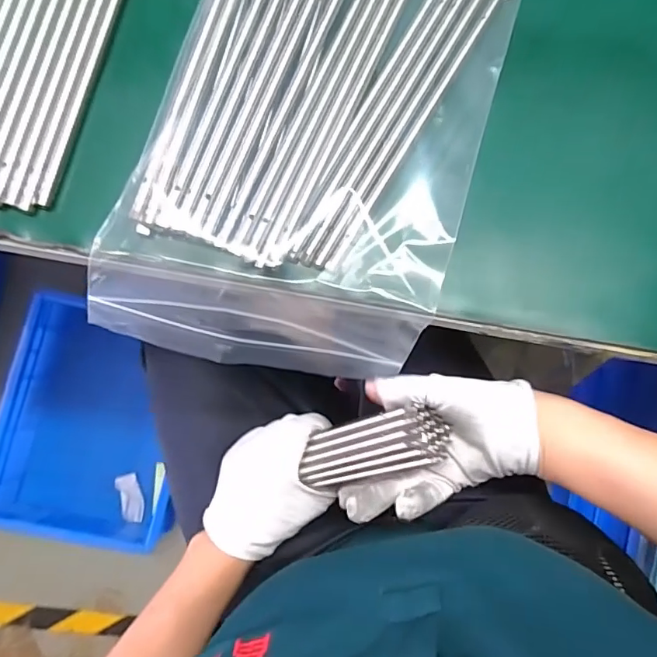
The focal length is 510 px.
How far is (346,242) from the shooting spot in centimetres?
31.7

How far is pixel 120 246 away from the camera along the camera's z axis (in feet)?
1.04

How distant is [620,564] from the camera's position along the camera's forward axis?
371 millimetres

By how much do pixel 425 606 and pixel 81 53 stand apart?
14.46 inches

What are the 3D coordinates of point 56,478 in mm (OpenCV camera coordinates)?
(-527, 299, 1077)

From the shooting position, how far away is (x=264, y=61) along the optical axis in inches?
12.97

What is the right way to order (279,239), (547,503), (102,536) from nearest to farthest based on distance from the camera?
(279,239), (547,503), (102,536)

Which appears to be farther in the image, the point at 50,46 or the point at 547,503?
the point at 547,503

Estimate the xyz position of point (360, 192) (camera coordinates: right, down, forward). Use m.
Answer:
(0.022, -0.084, 0.321)

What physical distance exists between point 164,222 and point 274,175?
7.0cm

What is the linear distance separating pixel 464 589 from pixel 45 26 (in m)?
0.39

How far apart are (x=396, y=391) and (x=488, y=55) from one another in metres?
0.23

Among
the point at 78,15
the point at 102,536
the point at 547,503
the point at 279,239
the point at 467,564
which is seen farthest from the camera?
the point at 102,536

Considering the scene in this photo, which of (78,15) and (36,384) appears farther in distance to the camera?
(36,384)

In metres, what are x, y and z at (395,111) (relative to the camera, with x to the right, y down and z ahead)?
(0.045, -0.139, 0.331)

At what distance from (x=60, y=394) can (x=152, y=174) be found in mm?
875

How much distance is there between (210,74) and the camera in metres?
0.33

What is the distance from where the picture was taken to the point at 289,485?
404 millimetres

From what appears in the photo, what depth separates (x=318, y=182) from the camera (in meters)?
0.32

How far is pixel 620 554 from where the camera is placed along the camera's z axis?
1.249ft

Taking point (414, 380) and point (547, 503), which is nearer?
point (414, 380)

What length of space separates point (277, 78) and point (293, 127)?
0.03 m

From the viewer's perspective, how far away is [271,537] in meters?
0.41
